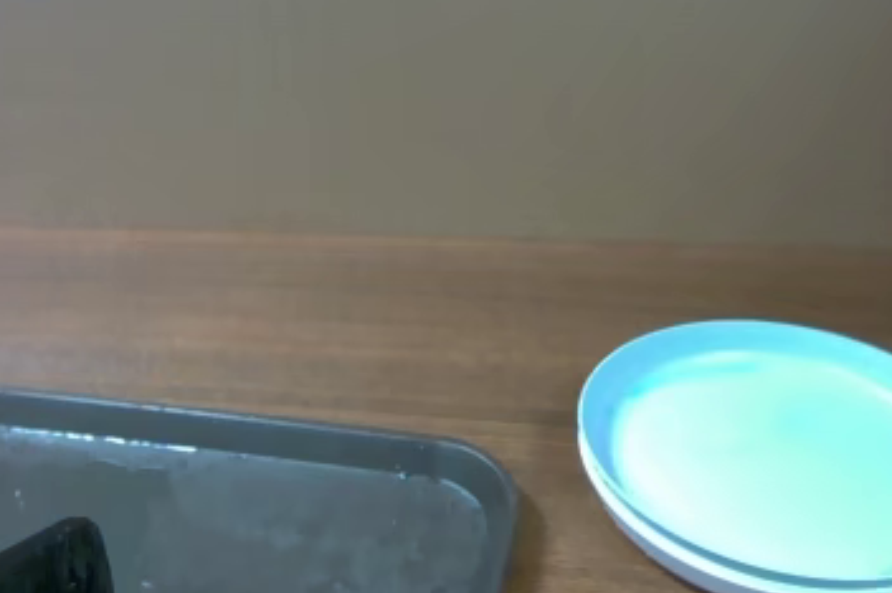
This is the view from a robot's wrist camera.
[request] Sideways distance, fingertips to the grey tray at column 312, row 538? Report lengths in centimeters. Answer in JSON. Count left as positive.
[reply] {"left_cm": 8.3}
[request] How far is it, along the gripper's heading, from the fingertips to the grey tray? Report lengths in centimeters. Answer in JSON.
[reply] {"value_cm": 19.8}
